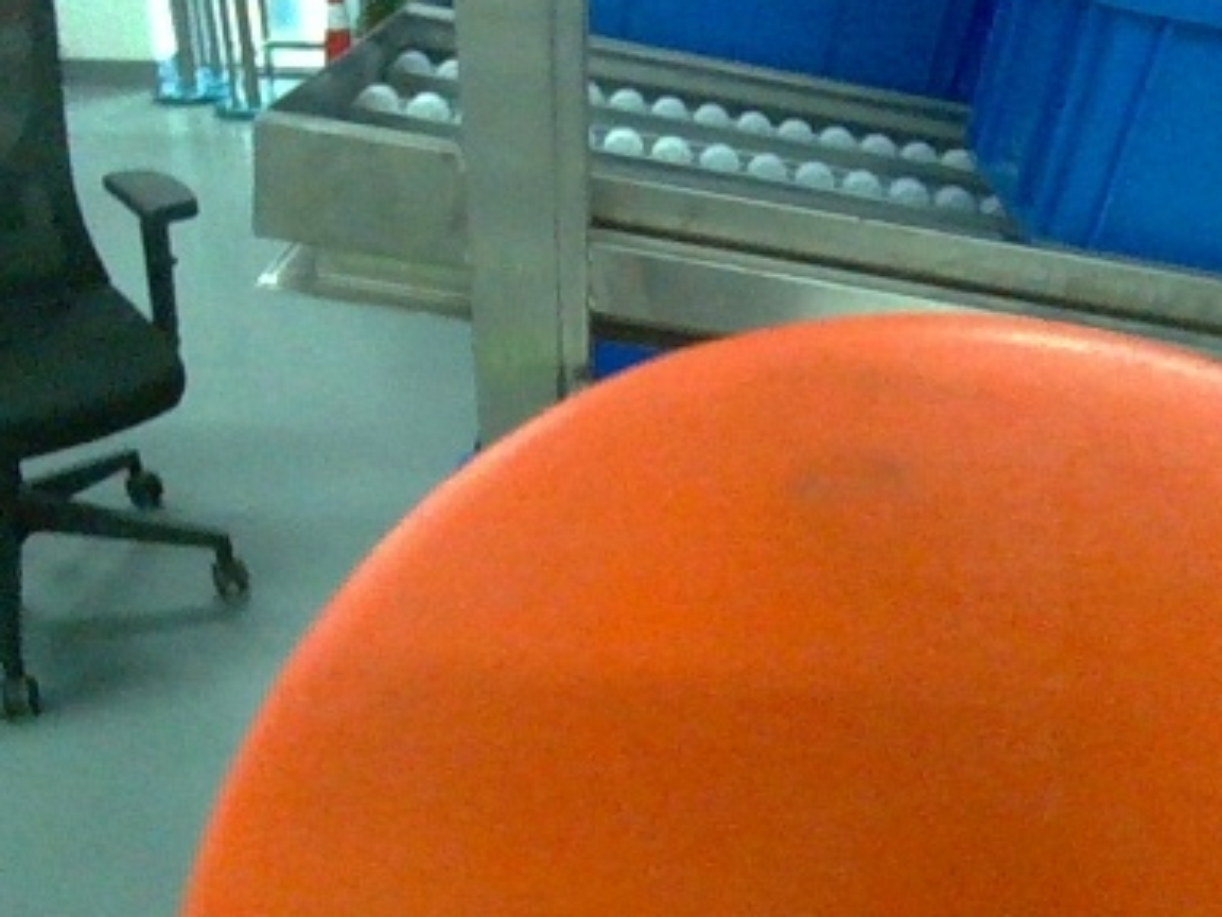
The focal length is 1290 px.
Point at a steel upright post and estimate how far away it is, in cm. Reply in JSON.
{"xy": [520, 74], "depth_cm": 65.1}
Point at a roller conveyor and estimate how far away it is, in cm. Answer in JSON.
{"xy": [720, 138], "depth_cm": 103.0}
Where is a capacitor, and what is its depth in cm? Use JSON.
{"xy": [943, 823], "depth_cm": 6.5}
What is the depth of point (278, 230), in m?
0.74
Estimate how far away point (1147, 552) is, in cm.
7.4
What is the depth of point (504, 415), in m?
0.75
